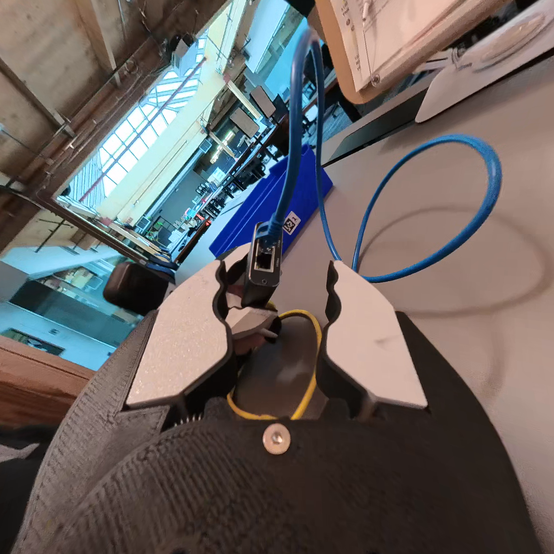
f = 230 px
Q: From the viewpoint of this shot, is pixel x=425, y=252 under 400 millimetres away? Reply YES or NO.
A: YES
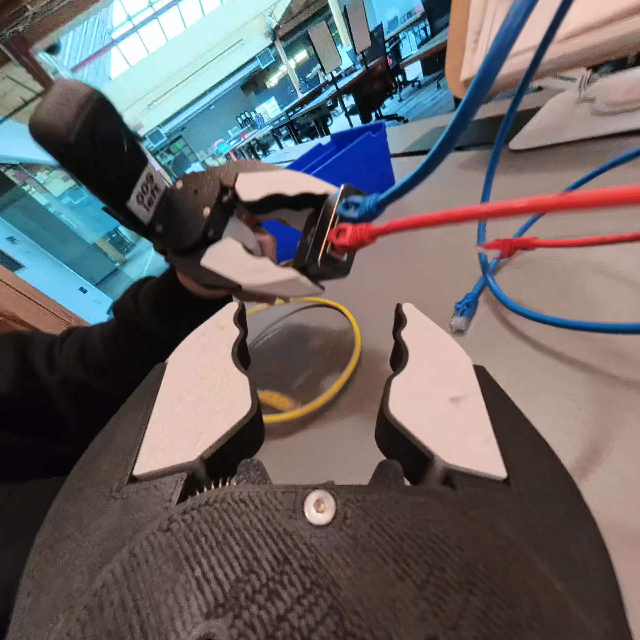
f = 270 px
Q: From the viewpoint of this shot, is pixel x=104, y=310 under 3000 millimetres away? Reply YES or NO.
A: NO
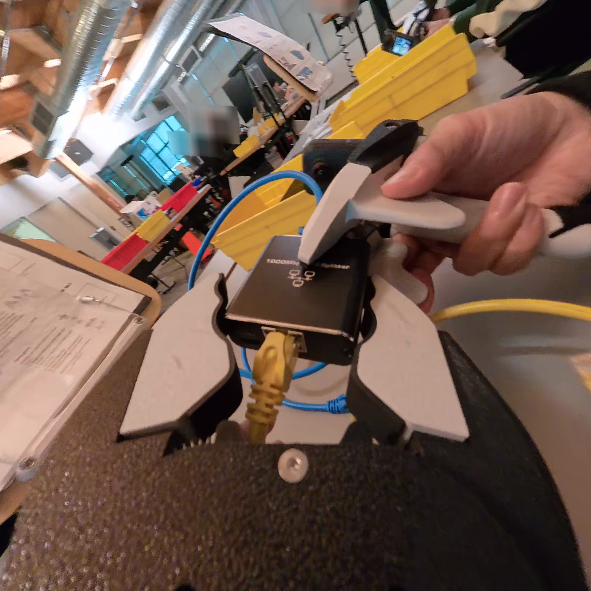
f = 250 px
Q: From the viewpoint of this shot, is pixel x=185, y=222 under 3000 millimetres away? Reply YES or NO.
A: YES
